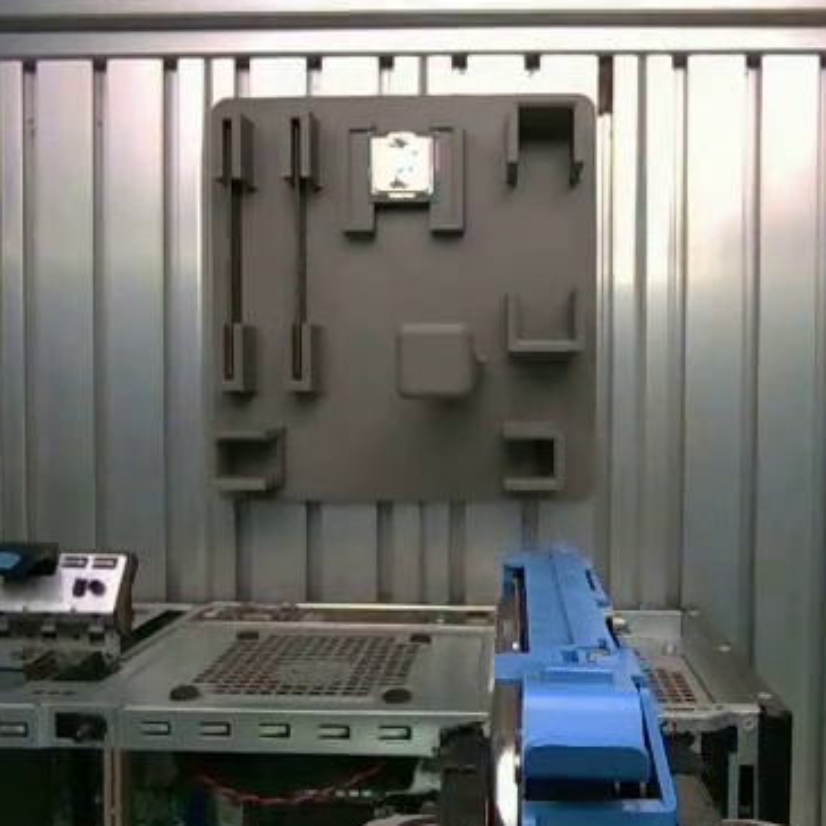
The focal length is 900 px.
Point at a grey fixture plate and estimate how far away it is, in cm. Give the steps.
Pixel: (400, 250)
Opposite edges: (400, 97), (405, 499)
Size in pixels = √((405 − 400)² + (499 − 97)²) = 402 px
Physical size ≈ 21.5 cm
Depth = focal length × physical size ÷ size in pixels = 900 × 21.5 ÷ 402 = 48.1 cm
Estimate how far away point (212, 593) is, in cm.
49.8
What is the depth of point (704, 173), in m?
0.486
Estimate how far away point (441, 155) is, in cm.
47.1
